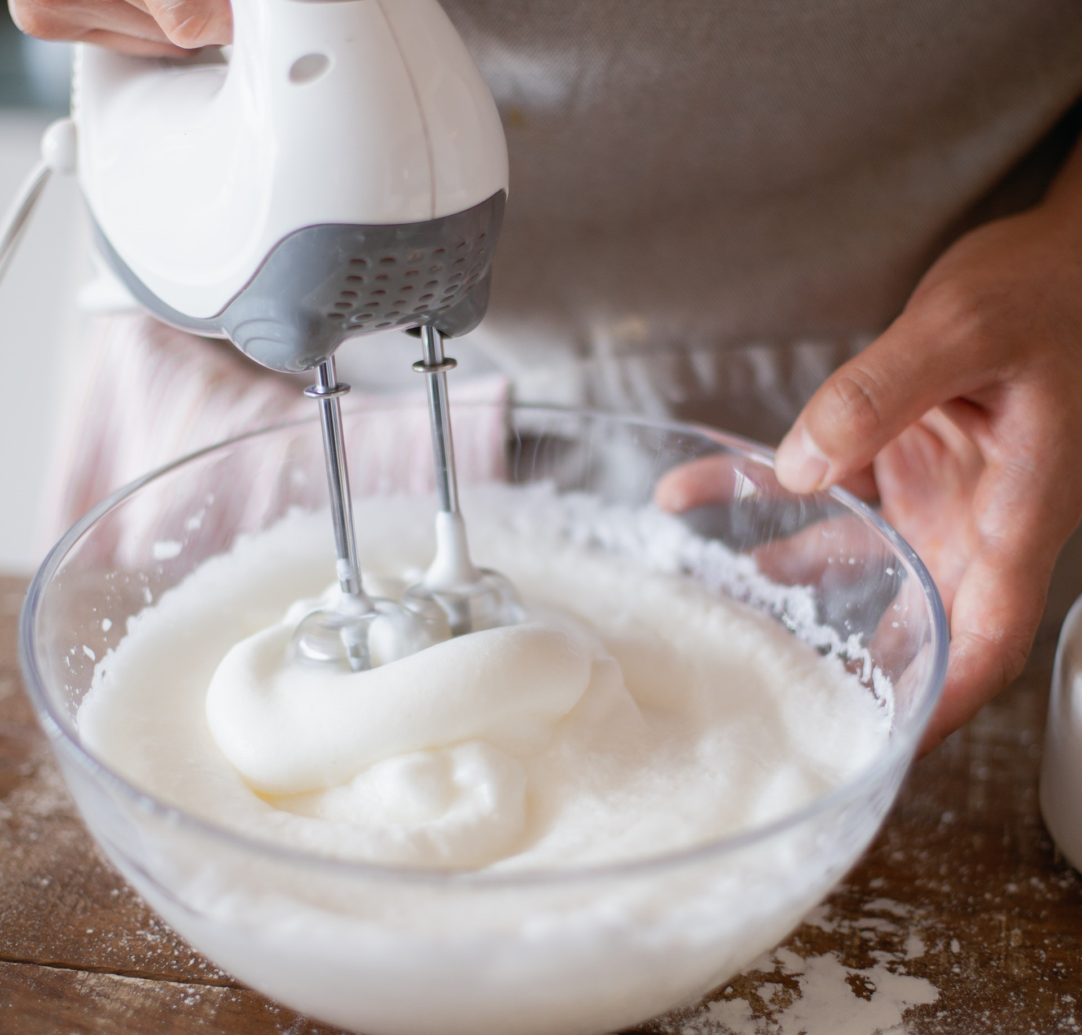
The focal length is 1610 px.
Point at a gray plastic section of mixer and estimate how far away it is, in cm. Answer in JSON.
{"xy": [347, 285], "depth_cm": 44.5}
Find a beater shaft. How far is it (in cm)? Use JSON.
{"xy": [338, 477], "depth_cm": 51.0}
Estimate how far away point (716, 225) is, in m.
0.747
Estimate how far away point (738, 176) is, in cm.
72.8
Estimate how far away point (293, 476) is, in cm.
65.7
